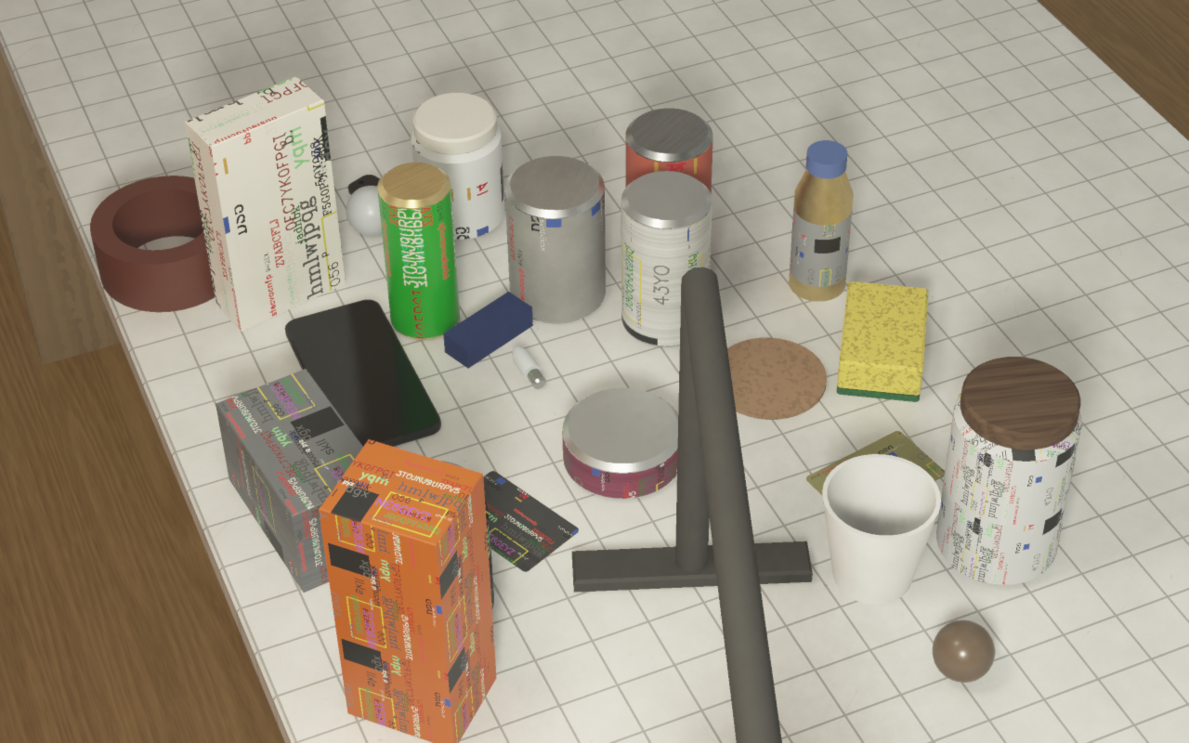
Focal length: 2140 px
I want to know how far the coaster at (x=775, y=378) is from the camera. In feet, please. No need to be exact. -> 5
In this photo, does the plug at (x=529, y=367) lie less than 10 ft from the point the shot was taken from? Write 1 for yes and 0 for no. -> 1
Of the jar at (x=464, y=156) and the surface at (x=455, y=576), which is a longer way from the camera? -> jar at (x=464, y=156)
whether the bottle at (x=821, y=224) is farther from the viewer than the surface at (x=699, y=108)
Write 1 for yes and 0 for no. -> 0
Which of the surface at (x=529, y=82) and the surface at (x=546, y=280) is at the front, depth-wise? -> surface at (x=546, y=280)
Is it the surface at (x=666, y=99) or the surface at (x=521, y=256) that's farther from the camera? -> surface at (x=666, y=99)
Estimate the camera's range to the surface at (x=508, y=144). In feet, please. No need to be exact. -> 6
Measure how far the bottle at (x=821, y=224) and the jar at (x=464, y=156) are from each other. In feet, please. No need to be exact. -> 1
